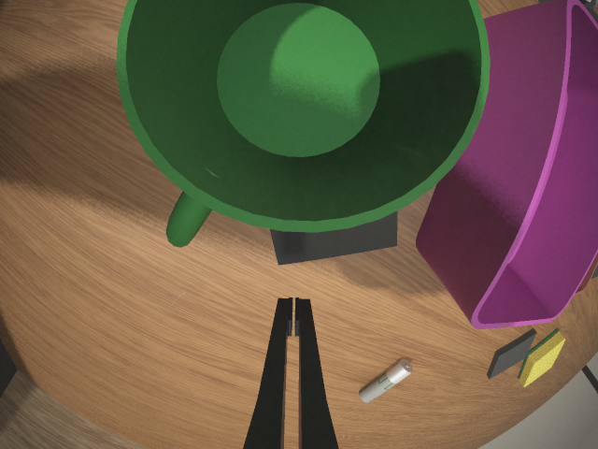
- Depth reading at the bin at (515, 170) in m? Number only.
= 0.083
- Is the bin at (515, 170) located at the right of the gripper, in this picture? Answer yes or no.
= yes
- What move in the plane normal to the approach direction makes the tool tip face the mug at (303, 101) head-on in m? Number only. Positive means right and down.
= (0.004, -0.084)
